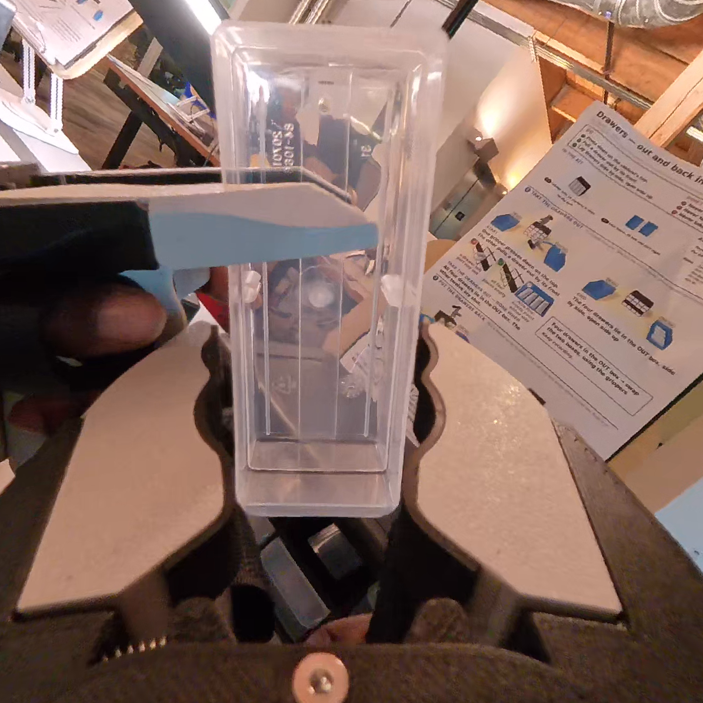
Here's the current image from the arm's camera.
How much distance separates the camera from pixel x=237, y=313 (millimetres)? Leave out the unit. 125
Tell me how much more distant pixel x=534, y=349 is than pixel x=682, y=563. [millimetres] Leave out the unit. 470
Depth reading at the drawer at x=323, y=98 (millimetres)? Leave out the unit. 118
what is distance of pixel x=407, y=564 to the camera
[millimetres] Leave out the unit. 76
